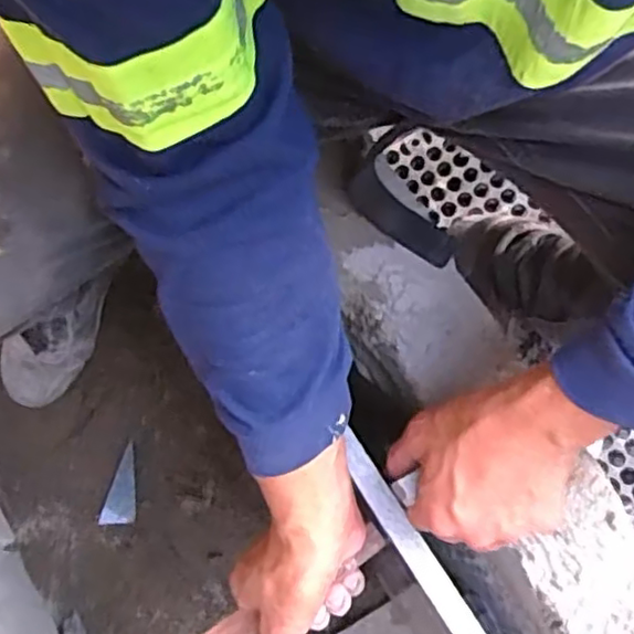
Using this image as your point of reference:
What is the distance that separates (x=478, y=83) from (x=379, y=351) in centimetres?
26.5

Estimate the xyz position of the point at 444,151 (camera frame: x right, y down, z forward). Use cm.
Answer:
(9.9, -12.7, 57.6)

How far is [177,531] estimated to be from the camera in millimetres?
845

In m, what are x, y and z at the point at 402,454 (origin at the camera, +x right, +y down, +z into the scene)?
(0.057, 0.092, 0.468)

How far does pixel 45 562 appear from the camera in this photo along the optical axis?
80.7 cm

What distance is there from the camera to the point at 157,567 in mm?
824

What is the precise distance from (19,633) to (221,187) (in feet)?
1.96

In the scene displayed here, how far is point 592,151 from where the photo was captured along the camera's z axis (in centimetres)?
42.7

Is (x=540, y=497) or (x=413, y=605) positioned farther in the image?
(x=413, y=605)

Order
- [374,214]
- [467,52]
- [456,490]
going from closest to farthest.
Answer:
[467,52] < [456,490] < [374,214]

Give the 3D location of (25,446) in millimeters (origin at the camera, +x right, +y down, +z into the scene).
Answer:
(-369, 164, 867)

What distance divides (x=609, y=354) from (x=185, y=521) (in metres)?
0.63

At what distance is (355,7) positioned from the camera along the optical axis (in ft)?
1.18

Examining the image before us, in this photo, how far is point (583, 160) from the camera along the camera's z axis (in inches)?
16.91

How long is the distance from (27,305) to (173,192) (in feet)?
0.40

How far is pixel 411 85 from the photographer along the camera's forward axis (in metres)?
0.35

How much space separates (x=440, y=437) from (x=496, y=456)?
3.7 centimetres

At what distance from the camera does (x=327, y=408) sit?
0.42m

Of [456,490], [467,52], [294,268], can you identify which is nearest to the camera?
[467,52]

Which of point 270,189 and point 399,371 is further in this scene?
point 399,371

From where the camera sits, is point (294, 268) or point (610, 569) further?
point (610, 569)

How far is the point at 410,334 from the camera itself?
0.55 meters

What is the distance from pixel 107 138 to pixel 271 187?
0.08 m
